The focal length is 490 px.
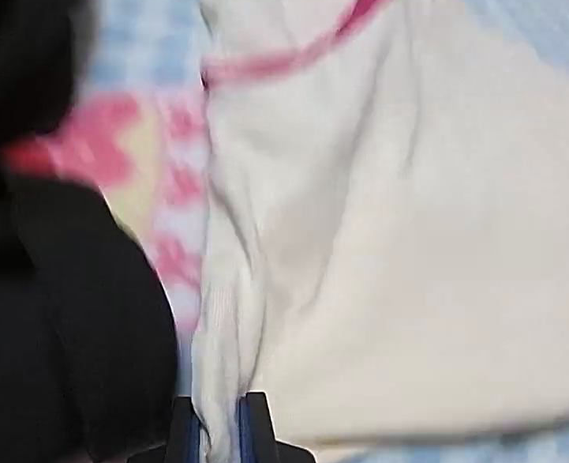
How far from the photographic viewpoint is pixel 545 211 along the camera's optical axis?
19.7cm

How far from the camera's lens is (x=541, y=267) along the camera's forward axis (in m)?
0.183

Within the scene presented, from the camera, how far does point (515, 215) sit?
0.626 ft

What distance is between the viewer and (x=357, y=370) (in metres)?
0.139

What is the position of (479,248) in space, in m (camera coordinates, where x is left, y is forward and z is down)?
(-0.075, 0.177, 0.005)

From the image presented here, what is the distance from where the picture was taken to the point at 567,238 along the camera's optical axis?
0.637 ft

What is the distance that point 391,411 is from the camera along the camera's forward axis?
134mm

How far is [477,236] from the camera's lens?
0.588ft

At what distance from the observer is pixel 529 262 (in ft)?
0.597

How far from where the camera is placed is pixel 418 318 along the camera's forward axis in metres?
0.153
